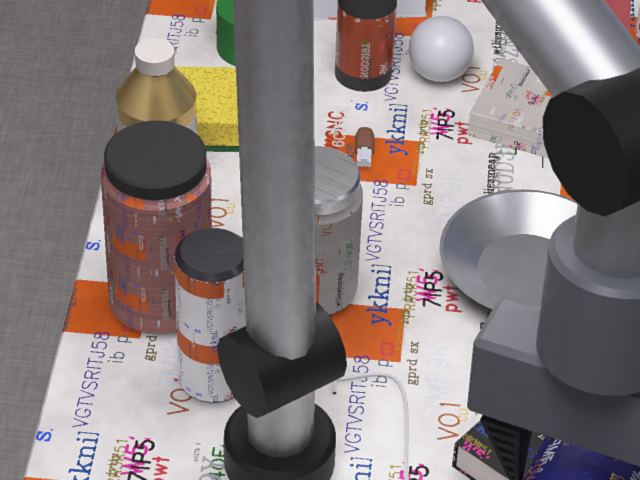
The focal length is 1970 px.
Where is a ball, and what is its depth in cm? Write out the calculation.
Location: (441, 48)
Endpoints: (441, 16), (441, 81)
Span in the image = 81 - 16 = 65 px
True span ≈ 5.5 cm
Depth = focal length * true span / span in the image = 1970 * 5.5 / 65 = 166.7 cm
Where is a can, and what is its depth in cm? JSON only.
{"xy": [207, 308], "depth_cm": 136.6}
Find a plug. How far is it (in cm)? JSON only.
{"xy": [364, 146], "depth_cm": 163.1}
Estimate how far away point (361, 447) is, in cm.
141.4
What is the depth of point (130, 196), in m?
1.394
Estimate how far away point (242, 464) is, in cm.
135.8
